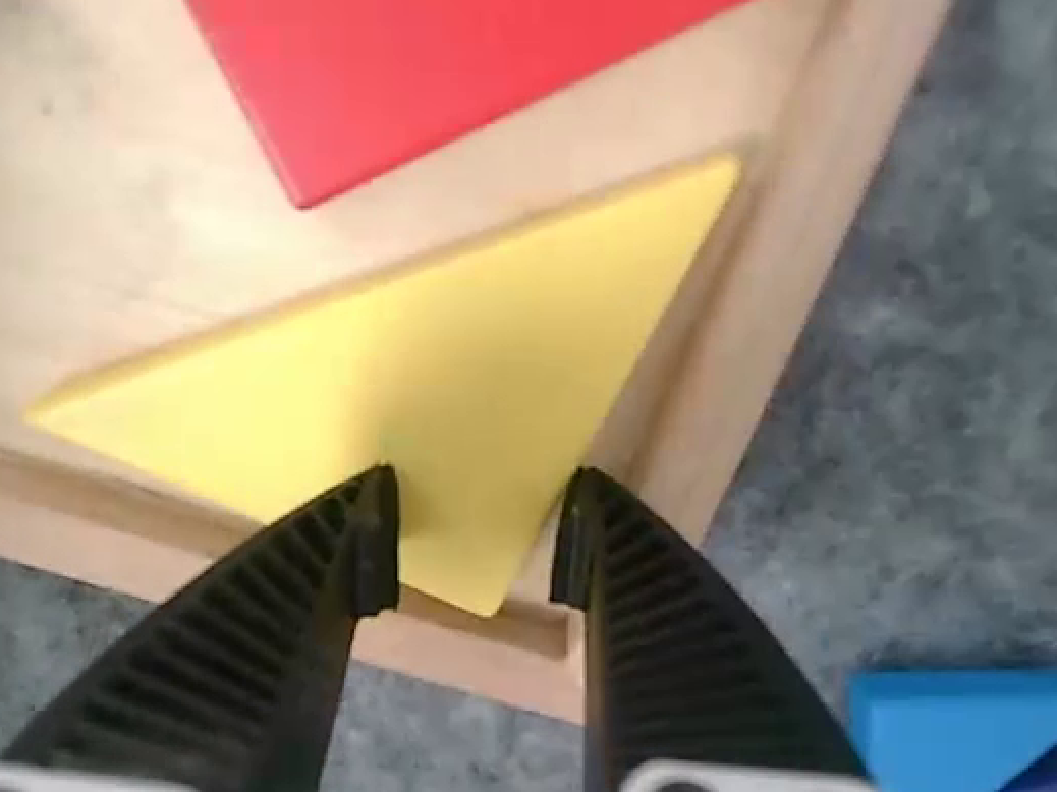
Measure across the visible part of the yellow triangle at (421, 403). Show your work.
Real span ≈ 5.2 cm
Edges: (376, 273), (494, 614)
Span in the image = √((494 - 376)² + (614 - 273)²) = 361 px
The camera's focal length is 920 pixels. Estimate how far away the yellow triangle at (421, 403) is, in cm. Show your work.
Distance from the camera = focal length × real span / span in the image = 920 × 5.2 / 361 = 13.3 cm
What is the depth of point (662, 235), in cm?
11.4
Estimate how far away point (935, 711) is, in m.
0.13
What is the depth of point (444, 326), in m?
0.12
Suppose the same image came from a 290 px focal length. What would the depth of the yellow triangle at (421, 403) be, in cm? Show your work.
Distance from the camera = focal length × real span / span in the image = 290 × 5.2 / 361 = 4.2 cm
